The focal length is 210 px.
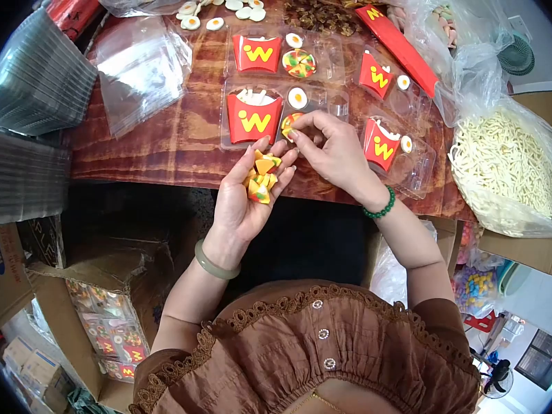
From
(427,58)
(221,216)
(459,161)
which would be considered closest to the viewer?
(221,216)

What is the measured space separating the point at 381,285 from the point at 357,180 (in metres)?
0.548

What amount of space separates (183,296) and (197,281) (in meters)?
0.038

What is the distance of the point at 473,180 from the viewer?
37.0 centimetres

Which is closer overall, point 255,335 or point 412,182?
point 255,335

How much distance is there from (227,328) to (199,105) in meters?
0.309

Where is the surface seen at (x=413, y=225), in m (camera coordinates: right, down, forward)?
(0.203, 0.027, 0.265)

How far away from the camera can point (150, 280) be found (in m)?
0.360

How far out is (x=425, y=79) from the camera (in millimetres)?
318

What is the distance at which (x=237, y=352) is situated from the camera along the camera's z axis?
6.67 inches

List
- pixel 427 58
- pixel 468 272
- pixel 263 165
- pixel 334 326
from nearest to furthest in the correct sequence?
pixel 334 326
pixel 263 165
pixel 427 58
pixel 468 272

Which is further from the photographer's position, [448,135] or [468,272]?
[468,272]

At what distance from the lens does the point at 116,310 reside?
41.4cm

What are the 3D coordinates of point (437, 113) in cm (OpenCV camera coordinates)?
(39.3, -23.5, 36.9)

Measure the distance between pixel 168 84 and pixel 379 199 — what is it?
36.7 centimetres

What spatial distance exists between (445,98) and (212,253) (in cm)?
62.3

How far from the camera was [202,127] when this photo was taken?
0.294m

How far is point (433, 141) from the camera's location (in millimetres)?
372

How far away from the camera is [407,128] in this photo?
343 mm

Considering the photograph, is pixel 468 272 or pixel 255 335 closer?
pixel 255 335

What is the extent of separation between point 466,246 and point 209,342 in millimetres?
1489

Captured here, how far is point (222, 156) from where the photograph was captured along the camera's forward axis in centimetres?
30.8

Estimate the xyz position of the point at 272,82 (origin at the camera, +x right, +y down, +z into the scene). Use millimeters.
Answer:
(-7, -198, 296)
